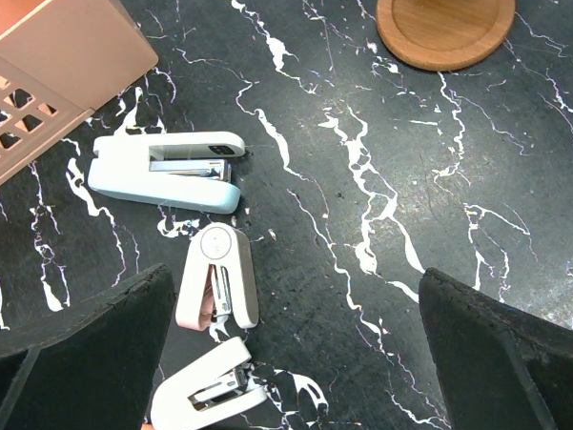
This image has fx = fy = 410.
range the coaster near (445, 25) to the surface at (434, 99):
5.1 cm
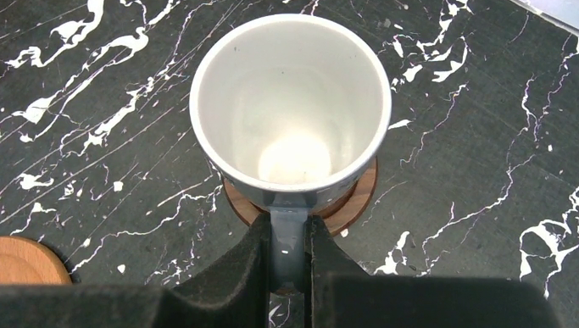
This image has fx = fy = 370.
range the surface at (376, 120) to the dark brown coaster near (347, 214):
8.5 cm
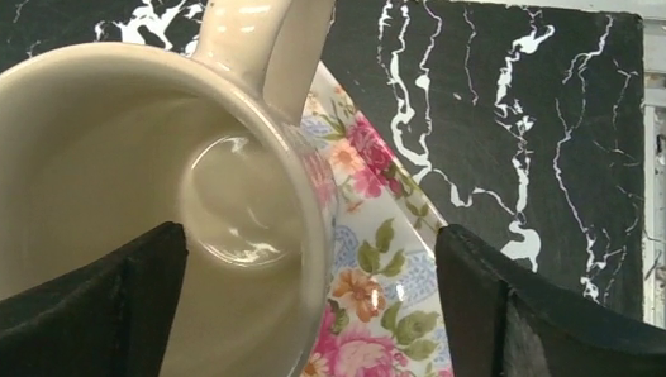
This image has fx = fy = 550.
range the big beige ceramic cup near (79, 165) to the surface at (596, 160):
22.9 cm
